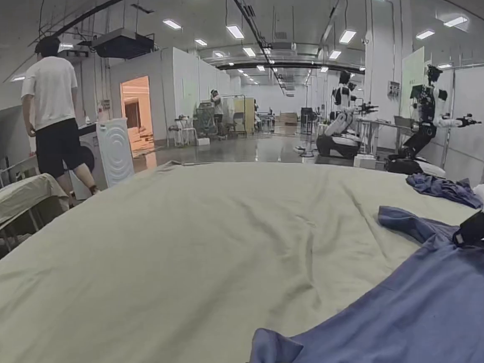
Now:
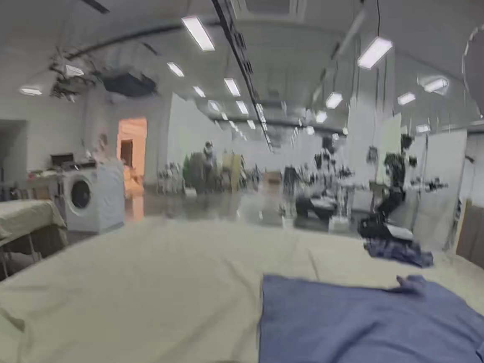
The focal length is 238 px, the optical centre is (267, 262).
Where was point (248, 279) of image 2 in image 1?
[271, 223]
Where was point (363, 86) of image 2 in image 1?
[378, 21]
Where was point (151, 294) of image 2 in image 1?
[136, 260]
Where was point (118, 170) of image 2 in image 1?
[120, 129]
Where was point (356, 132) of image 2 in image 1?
[375, 68]
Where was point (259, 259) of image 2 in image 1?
[283, 198]
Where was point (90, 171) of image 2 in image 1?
[91, 135]
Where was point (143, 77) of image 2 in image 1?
[138, 36]
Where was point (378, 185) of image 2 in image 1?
[405, 120]
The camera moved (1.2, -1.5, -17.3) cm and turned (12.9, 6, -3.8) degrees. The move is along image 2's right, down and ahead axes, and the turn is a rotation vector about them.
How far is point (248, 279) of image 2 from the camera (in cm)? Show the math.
Same point in image 1: (271, 223)
Lens distortion: small
With the camera's turn undone = (271, 223) rotated by (-12.9, -6, 3.8) degrees = (247, 276)
Shift in y = 276 − 279 = -3 px, too small to triangulate
Depth ≈ 61.7 cm
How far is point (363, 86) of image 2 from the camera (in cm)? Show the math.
Same point in image 1: (378, 21)
Lens distortion: too large to triangulate
Depth ≈ 507.2 cm
